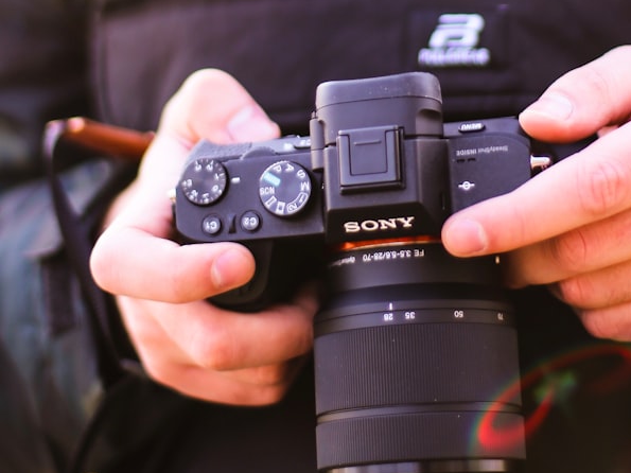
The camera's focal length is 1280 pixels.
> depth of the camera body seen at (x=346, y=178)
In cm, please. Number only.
44.7
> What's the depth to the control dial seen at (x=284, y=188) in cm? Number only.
46.4
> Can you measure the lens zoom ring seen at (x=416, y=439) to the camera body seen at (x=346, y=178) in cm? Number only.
9.4
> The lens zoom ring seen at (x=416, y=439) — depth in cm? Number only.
44.7
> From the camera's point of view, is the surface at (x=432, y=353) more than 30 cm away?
yes
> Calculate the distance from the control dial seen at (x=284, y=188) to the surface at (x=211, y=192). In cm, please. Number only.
2.8
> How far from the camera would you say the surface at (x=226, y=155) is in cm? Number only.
47.7
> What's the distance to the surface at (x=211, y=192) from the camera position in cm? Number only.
47.1
